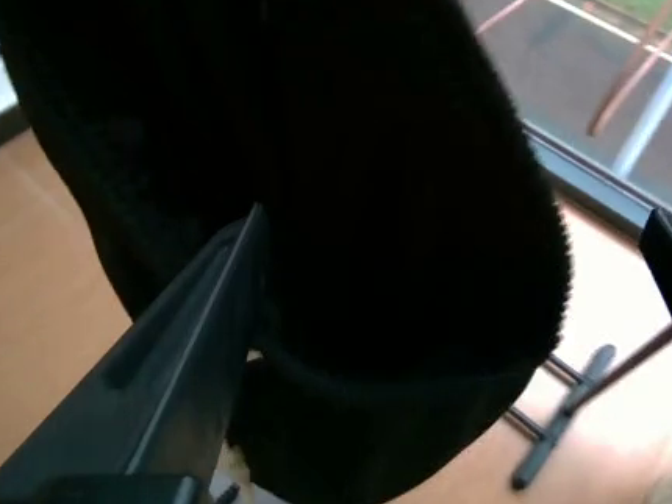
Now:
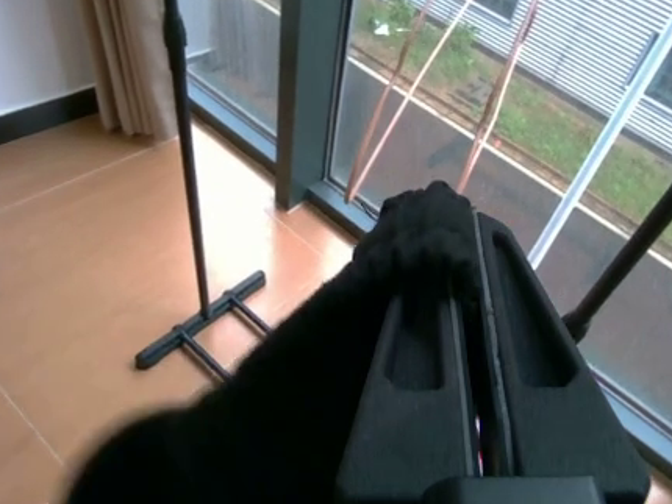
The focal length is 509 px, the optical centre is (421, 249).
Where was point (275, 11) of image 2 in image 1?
out of view
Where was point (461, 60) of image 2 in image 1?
out of view
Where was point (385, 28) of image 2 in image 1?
out of view
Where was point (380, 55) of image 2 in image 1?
out of view
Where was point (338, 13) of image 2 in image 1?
out of view
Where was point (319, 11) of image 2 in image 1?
out of view
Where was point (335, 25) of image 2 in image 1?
out of view
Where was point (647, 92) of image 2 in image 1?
out of view
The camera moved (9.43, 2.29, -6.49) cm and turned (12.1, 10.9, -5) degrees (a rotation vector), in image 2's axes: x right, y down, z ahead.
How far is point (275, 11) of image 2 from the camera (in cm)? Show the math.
In image 1: out of view, so can't triangulate
Depth ≈ 142.5 cm
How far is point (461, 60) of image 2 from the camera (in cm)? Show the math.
In image 1: out of view, so can't triangulate
Depth ≈ 114.8 cm
